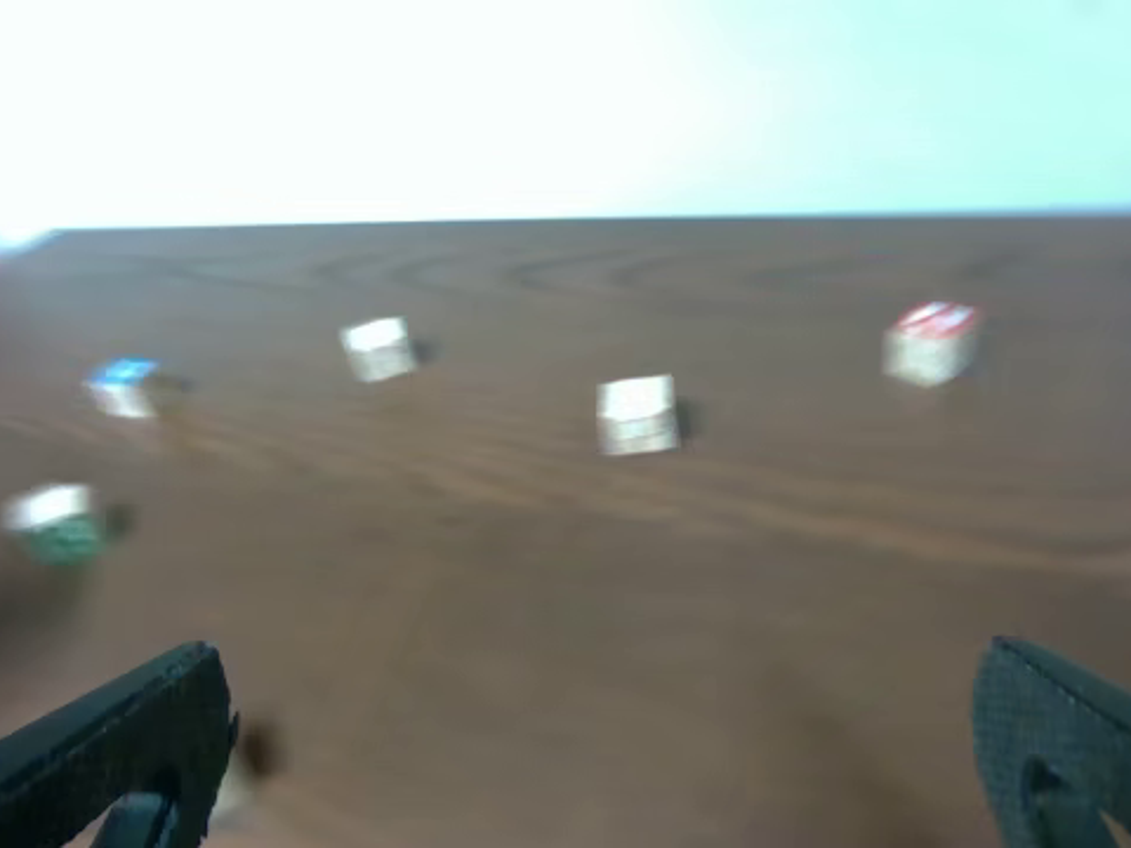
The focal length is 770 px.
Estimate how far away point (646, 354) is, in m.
0.485
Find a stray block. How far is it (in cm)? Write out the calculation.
Pixel: (55, 521)
Edges: (54, 486), (54, 564)
Apparent size = 564 − 486 = 78 px
Physical size ≈ 4.3 cm
Depth = focal length × physical size ÷ apparent size = 770 × 4.3 ÷ 78 = 42.4 cm
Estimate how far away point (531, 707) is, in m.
0.302
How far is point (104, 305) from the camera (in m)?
0.713
